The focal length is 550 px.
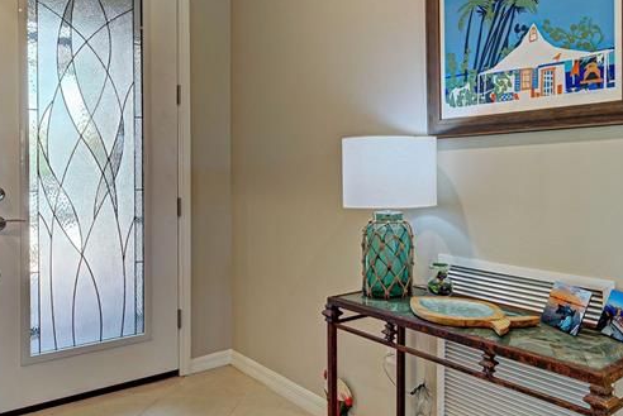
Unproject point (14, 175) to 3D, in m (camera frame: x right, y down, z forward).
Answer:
(-1.36, -0.16, 2.72)

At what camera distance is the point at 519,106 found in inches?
64.1

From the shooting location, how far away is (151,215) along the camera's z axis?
10.1ft

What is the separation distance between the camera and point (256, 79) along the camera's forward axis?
10.0 ft

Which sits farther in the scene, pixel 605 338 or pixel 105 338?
pixel 105 338

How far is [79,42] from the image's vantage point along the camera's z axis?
2823 mm

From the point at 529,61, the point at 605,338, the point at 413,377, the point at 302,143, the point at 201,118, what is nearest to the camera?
the point at 605,338

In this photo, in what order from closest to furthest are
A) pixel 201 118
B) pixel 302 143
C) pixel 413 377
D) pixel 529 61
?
pixel 529 61 → pixel 413 377 → pixel 302 143 → pixel 201 118

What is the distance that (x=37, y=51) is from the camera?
2.73 metres

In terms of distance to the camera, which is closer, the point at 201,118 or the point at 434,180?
the point at 434,180

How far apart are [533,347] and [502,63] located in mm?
880

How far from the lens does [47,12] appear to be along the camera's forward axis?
2.76 meters

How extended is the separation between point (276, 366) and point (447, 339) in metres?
1.66

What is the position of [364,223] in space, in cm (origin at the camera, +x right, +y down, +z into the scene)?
(24, 6, 234)

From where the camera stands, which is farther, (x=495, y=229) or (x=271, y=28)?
(x=271, y=28)

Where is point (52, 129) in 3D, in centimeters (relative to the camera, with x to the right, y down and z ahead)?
(-122, -39, 278)

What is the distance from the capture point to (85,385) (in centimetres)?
296

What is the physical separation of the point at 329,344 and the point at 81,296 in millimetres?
1560

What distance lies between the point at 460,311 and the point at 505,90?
27.6 inches

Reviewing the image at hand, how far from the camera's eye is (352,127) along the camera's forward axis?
235cm

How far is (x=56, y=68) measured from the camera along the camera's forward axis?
9.10ft

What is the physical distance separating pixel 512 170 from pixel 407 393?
3.27ft

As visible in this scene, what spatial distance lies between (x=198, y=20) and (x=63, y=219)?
1.30 metres
